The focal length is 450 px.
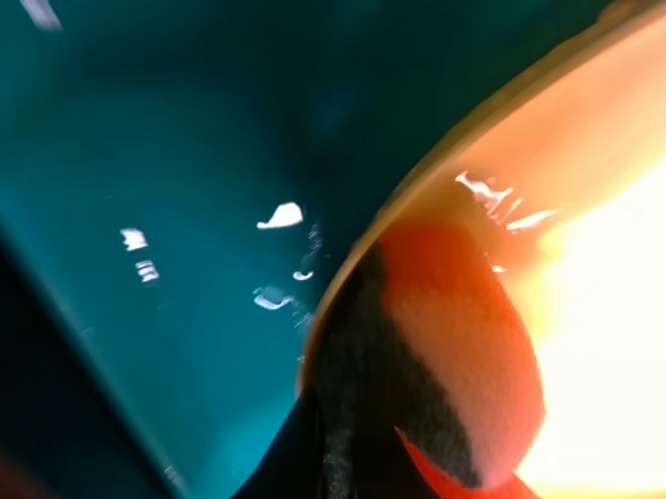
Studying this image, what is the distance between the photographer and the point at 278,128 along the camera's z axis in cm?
8.3

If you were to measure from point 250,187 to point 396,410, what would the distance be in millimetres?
53

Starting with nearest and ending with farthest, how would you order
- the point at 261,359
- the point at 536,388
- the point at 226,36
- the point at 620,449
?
the point at 226,36 → the point at 536,388 → the point at 261,359 → the point at 620,449

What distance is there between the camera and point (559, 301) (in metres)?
0.12

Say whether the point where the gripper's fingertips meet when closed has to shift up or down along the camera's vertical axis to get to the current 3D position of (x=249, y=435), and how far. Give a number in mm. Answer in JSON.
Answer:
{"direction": "down", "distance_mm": 26}

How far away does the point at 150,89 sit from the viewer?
0.08m

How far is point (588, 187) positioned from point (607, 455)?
11.7 cm

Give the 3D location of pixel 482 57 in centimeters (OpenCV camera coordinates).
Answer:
(2.6, -3.4, 7.9)

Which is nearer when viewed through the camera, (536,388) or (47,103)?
(47,103)

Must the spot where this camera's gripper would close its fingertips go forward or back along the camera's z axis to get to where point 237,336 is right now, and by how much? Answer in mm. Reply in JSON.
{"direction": "forward", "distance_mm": 21}

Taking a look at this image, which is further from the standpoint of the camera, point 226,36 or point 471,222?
point 471,222

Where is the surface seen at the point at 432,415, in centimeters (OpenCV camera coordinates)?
(1.9, 3.2, 8.8)

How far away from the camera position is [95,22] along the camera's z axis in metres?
0.07

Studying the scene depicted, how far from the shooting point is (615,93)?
0.09 m

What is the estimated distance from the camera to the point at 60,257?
9.9 cm

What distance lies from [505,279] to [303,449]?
71 millimetres

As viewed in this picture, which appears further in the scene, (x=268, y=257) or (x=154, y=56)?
(x=268, y=257)

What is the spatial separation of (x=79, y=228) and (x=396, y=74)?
0.07m

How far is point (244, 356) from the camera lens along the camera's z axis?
121 mm

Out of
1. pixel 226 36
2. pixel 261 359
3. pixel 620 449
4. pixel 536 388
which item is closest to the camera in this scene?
pixel 226 36

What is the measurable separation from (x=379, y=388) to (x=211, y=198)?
0.05 m

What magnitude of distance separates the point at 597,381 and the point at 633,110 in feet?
0.29

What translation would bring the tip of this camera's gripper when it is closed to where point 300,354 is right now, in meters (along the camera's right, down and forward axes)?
(-0.009, -0.006, 0.025)

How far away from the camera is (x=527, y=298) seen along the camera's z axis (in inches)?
4.59

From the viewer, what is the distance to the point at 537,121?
0.296 ft

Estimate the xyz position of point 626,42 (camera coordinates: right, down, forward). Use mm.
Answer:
(53, -37, 80)

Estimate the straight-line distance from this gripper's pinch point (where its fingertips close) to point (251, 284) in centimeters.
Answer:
3.4
